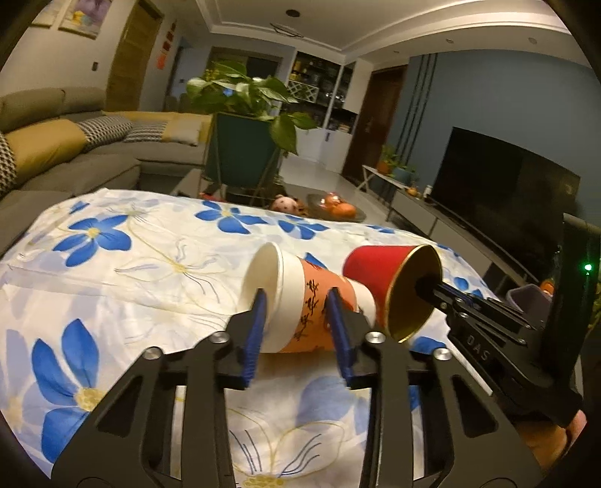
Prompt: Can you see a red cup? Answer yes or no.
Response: Yes.

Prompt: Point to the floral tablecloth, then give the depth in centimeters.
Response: (150, 263), 16.6 cm

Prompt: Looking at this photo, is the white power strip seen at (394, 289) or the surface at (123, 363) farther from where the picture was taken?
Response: Not visible.

